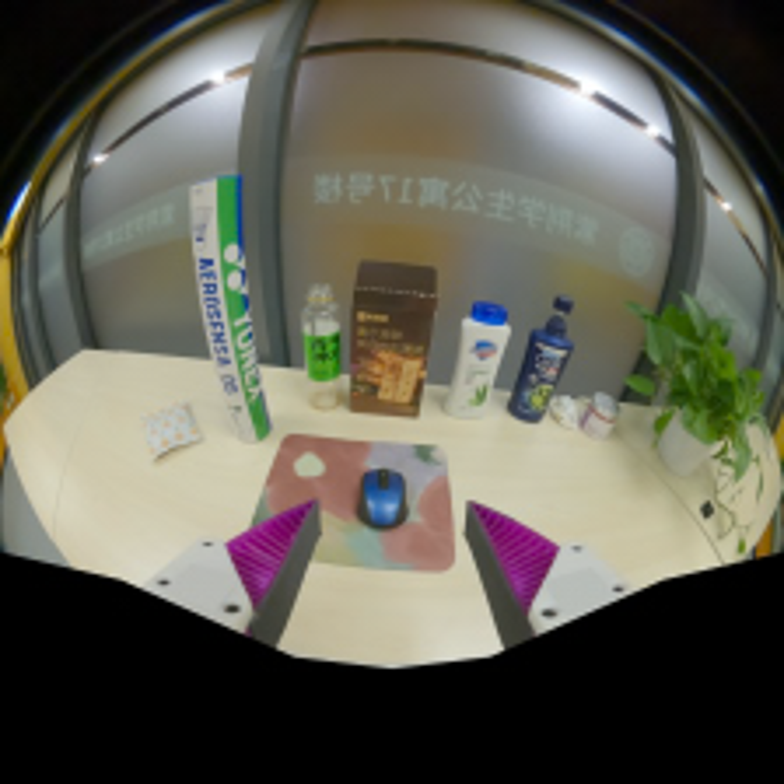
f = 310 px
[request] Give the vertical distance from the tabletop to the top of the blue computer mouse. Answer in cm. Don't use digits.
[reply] four centimetres
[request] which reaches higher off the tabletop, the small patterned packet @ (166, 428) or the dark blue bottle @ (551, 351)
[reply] the dark blue bottle
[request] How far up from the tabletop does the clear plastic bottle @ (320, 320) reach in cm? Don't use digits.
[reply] twenty centimetres
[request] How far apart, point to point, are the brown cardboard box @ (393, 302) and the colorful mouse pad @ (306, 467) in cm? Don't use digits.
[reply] twenty-six centimetres
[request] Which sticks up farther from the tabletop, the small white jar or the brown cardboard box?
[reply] the brown cardboard box
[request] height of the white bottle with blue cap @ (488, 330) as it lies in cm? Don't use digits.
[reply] twenty centimetres
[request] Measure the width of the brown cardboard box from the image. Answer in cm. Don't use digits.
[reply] eleven centimetres
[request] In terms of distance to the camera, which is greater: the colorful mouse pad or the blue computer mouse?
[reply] the colorful mouse pad
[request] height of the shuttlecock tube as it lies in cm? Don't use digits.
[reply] thirty-seven centimetres
